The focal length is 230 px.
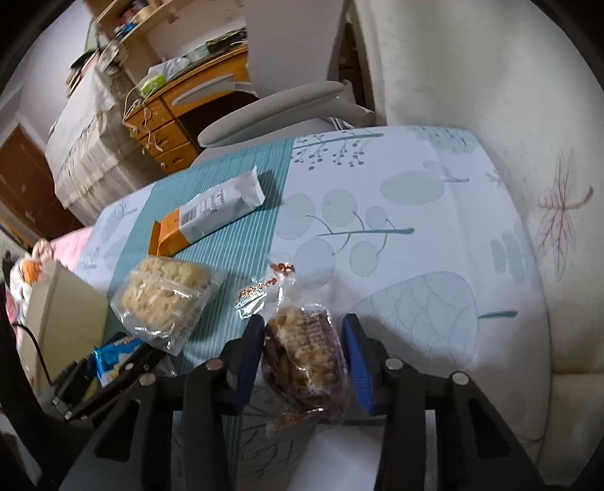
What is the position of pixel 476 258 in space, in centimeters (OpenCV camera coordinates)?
(11.3, -0.1, 11.8)

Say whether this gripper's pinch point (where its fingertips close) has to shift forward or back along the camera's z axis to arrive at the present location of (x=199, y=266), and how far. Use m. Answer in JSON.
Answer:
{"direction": "forward", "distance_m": 0.024}

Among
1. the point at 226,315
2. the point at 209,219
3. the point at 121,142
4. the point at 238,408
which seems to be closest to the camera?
the point at 238,408

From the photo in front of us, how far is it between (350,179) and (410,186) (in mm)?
49

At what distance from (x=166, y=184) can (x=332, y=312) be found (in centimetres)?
29.0

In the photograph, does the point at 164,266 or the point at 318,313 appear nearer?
the point at 318,313

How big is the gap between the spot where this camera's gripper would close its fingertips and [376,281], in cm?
5.0

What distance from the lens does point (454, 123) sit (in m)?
0.172

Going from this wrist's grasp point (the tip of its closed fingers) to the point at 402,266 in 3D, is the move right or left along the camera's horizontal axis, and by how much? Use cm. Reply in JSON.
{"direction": "right", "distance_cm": 6.0}

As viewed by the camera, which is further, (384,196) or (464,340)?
(384,196)

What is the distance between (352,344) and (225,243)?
0.429 ft

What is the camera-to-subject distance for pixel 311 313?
0.114m

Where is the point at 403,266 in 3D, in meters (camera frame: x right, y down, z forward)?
(0.062, 0.004, 0.132)

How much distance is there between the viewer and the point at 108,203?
124.5 cm

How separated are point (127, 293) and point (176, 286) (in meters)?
0.062

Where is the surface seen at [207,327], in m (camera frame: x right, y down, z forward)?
(-0.067, 0.048, 0.150)

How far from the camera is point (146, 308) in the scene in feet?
0.442

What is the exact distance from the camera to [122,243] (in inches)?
9.77

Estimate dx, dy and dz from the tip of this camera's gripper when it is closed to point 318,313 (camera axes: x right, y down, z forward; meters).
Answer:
(0.007, -0.010, -0.015)

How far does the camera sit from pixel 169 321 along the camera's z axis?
0.128 meters

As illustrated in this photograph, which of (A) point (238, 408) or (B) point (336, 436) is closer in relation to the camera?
(A) point (238, 408)

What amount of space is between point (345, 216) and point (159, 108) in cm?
113.8

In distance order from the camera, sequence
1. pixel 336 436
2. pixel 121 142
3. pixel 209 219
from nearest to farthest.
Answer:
1. pixel 336 436
2. pixel 209 219
3. pixel 121 142

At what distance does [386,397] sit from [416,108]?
250mm

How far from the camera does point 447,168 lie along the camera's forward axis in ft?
0.512

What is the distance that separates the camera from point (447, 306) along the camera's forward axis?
11.3 centimetres

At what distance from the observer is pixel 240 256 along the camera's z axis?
171 millimetres
